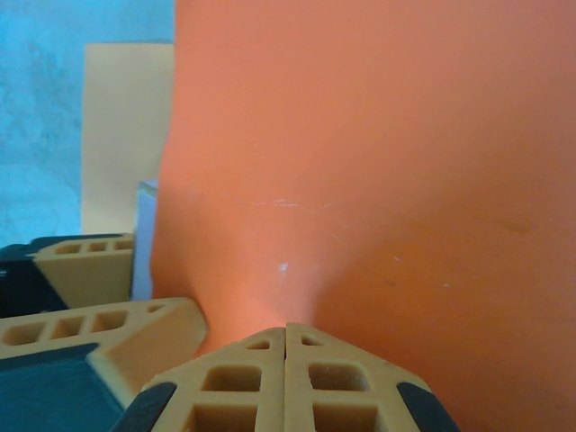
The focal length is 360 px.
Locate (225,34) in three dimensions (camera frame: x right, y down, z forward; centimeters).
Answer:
(-1.8, -5.4, 10.7)

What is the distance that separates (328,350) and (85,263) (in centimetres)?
12.9

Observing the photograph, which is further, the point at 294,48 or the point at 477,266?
the point at 294,48

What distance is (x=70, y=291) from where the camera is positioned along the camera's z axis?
6.32 inches

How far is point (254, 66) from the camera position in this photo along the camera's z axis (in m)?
0.101

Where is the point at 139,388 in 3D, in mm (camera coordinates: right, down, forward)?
(-44, 52, 106)

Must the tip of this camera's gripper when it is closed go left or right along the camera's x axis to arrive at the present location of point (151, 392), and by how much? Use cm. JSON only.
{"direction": "left", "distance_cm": 2.4}

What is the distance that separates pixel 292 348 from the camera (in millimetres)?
77

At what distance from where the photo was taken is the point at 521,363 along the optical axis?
0.232 ft

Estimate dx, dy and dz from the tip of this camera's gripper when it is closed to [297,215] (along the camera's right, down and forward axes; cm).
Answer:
(0.2, -3.3, 0.1)

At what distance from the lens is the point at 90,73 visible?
0.980ft

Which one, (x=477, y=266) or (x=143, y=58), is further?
(x=143, y=58)

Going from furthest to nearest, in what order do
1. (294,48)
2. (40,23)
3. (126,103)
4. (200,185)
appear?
1. (40,23)
2. (126,103)
3. (200,185)
4. (294,48)

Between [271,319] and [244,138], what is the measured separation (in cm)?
5.5

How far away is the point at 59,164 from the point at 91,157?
72mm

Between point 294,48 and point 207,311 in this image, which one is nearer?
point 294,48

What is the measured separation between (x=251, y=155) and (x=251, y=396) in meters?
0.065

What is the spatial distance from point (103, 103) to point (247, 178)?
244 mm

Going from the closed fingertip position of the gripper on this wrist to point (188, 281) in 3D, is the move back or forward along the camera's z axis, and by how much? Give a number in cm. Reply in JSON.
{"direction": "forward", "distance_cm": 3.5}

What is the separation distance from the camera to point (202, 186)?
118 mm

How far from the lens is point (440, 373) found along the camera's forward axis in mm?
79

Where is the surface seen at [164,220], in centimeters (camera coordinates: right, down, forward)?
(-4.5, 0.2, 13.2)

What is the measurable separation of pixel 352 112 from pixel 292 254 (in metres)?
0.040

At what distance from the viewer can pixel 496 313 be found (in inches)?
2.84

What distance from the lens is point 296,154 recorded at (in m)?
0.095

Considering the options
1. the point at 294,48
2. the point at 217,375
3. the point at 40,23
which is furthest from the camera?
the point at 40,23

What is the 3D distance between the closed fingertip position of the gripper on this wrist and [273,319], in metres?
0.013
